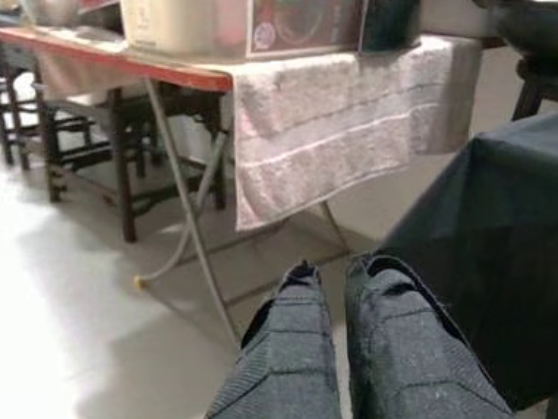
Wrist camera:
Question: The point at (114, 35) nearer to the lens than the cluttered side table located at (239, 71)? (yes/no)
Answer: No

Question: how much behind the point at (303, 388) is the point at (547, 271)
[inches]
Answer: 29.6 in

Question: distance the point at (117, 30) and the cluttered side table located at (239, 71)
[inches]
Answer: 17.9 in

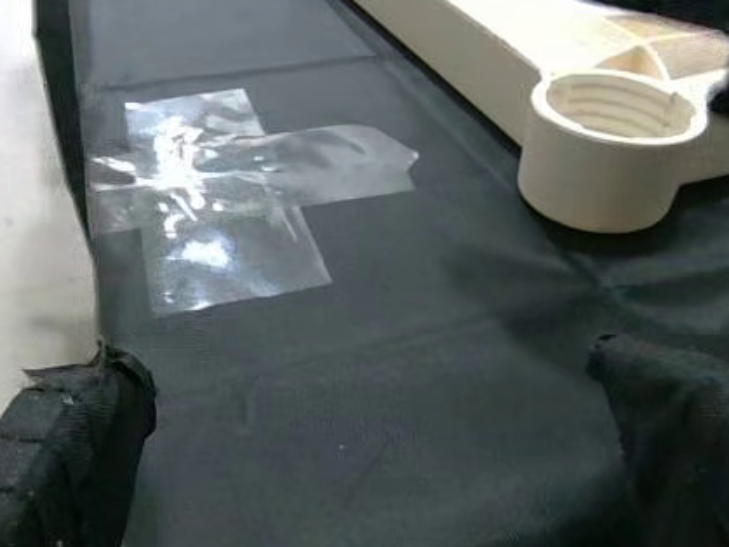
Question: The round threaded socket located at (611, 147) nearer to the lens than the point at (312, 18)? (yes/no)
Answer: Yes

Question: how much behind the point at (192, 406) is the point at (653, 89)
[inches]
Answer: 2.2 in

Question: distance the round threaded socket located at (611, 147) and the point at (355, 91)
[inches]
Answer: 6.1 in

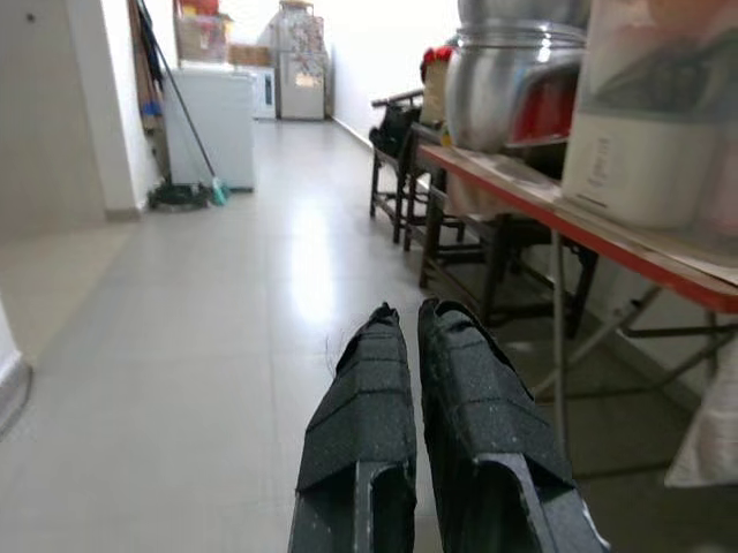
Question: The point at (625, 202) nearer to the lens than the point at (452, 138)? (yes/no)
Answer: Yes

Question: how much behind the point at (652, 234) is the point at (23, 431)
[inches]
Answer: 23.3 in

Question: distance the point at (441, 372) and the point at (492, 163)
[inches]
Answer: 36.8 in

